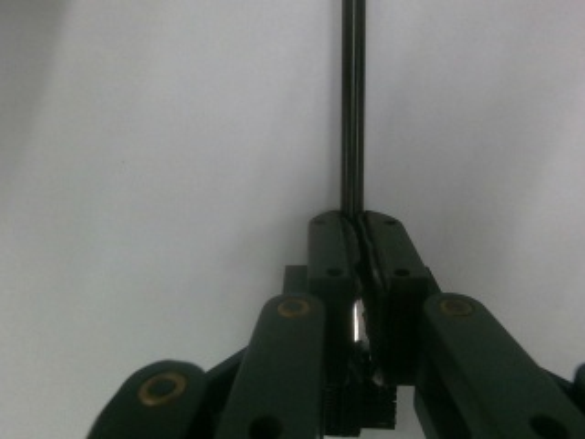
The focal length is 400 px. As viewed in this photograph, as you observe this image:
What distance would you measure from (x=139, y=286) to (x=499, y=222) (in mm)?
99

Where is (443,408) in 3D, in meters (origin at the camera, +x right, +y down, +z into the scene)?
(0.026, 0.033, 0.067)

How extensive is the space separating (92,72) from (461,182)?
0.099 meters

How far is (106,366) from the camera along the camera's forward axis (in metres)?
0.112

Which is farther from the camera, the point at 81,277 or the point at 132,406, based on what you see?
the point at 81,277

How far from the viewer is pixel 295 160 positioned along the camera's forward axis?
0.104 metres

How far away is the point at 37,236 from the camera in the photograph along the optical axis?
0.350ft

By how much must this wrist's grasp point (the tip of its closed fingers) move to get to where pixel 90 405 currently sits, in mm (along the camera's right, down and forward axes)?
(-72, 44, 0)

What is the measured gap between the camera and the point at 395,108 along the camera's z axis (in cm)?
10.2

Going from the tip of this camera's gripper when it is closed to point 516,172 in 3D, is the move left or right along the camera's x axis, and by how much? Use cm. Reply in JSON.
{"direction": "right", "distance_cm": 4.5}

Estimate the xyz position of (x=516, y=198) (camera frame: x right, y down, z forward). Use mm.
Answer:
(61, -6, 105)

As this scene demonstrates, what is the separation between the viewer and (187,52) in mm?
100

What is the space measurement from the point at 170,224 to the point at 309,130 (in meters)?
0.044

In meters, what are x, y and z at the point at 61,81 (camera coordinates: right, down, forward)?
(-0.057, -0.034, 0.101)

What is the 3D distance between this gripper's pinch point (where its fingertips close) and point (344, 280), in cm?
4.3

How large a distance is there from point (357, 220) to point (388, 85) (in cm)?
3.7

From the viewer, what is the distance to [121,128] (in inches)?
4.05

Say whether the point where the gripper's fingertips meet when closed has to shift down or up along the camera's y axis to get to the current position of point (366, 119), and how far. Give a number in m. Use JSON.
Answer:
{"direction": "up", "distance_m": 0.033}

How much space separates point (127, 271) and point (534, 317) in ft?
0.375

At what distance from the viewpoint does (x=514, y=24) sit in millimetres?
99

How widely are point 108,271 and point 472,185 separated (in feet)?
0.328

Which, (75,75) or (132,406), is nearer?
(132,406)

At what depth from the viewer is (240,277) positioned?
10.8 centimetres

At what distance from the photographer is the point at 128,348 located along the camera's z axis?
0.364ft
